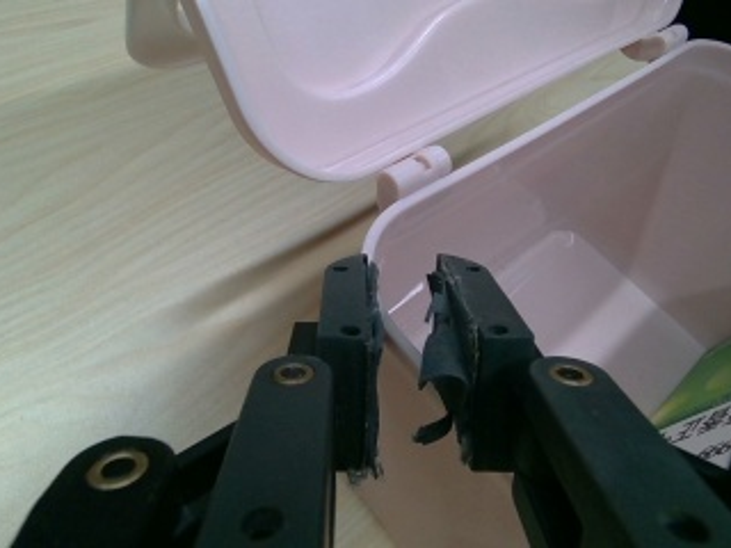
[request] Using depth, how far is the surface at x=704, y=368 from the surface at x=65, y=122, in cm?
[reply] 36.6 centimetres.
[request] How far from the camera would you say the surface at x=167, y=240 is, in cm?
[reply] 24.8 centimetres.
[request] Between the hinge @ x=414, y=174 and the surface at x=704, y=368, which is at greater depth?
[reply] The surface at x=704, y=368.
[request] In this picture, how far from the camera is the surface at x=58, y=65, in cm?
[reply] 29.8 centimetres.
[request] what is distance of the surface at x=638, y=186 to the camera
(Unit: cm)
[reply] 26.6 centimetres.
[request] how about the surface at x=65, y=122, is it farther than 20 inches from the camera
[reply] No.
